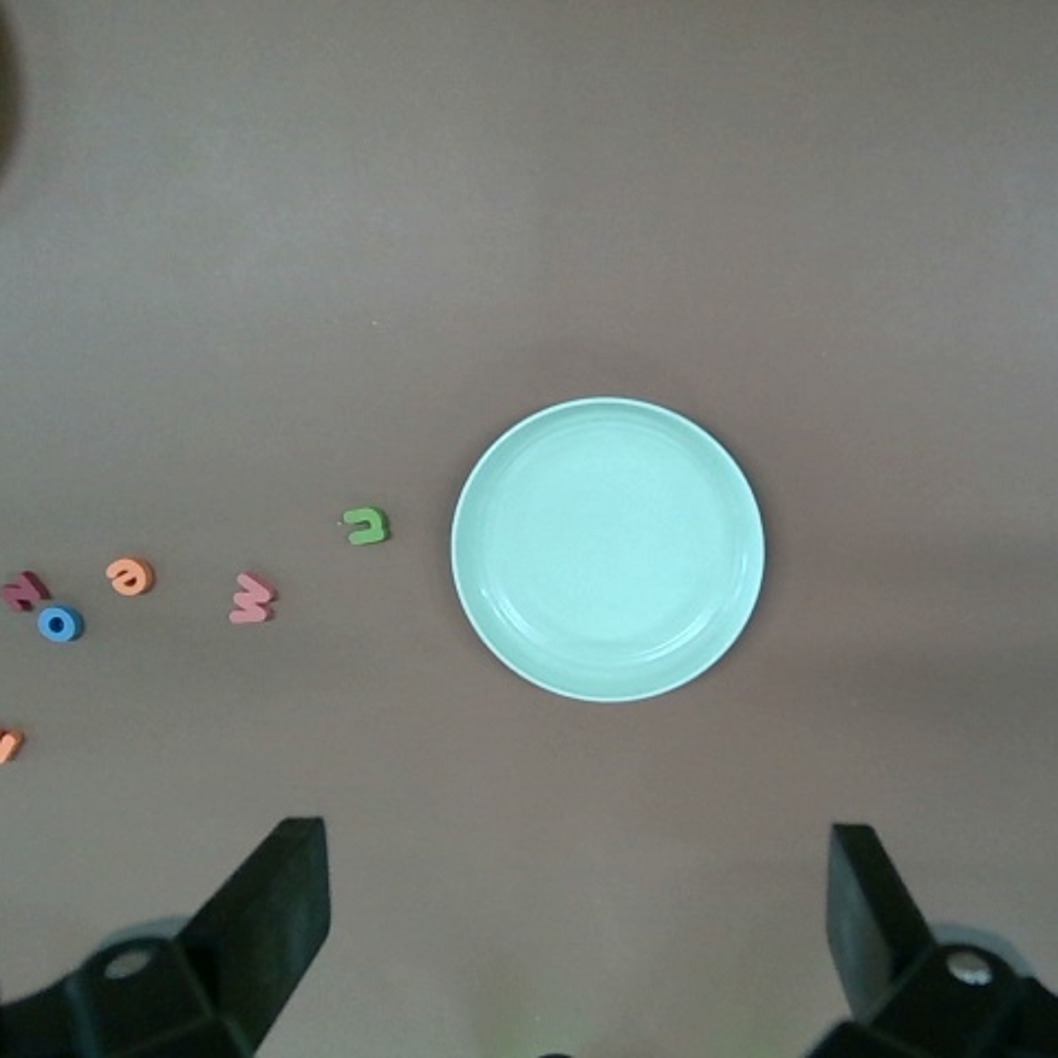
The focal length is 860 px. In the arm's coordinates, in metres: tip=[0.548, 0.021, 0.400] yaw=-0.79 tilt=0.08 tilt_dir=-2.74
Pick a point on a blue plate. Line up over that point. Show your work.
Blue plate: at (605, 534)
Where the gripper would land: (638, 507)
Gap right in the picture ≈ -0.022 m
Gap up in the picture ≈ -0.018 m
Picture right, in the arm's axes = (cos(yaw), sin(yaw)) = (cos(-0.79), sin(-0.79)) = (0.704, -0.710)
Picture up, in the arm's axes = (-sin(yaw), cos(yaw)) = (0.710, 0.704)
Move = gap right × picture right + gap up × picture up = -0.022 × (0.704, -0.710) + (-0.018) × (0.710, 0.704) = (-0.028, 0.003) m
Goal = tip + move = (0.548, 0.021) + (-0.028, 0.003) = (0.520, 0.024) m
Distance to move = √((-0.028)² + 0.003²) = 0.028 m
Lined up before moving (within 0.02 m)? 0.028 ≥ 0.02, so no
